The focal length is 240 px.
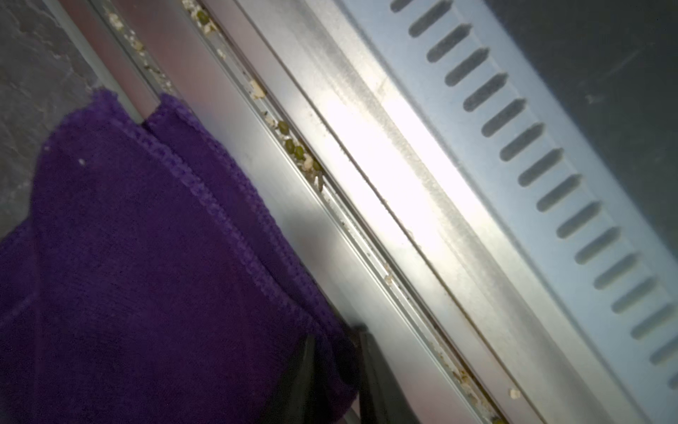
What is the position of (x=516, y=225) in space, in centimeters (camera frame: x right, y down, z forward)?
(6.8, 0.5, 9.0)

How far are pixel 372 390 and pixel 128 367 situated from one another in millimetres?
105

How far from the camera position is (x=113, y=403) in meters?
0.101

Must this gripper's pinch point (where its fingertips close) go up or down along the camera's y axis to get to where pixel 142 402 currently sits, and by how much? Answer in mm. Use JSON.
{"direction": "down", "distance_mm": 26}

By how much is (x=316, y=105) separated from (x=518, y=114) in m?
0.076

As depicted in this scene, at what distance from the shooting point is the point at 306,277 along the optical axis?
0.317 ft

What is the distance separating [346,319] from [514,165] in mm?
86

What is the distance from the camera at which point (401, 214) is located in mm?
93

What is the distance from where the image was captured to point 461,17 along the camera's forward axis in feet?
0.288

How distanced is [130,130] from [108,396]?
0.347 ft

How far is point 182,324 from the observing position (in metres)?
0.097

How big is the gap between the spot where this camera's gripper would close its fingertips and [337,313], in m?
0.011

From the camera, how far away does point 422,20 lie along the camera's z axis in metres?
0.089

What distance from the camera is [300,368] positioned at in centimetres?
7.4

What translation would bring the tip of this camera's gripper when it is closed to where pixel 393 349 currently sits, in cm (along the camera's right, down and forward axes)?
(2.3, 0.3, 0.2)

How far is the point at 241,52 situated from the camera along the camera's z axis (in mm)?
97

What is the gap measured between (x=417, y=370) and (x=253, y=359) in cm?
6.7

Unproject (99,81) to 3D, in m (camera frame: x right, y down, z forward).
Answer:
(-0.103, -0.052, 0.103)

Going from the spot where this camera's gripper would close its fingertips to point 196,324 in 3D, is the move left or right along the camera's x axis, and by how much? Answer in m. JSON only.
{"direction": "left", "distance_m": 0.057}

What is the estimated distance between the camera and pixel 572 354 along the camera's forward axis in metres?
0.090

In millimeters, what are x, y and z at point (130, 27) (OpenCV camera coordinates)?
(-88, -73, 101)

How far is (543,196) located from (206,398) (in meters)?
0.154
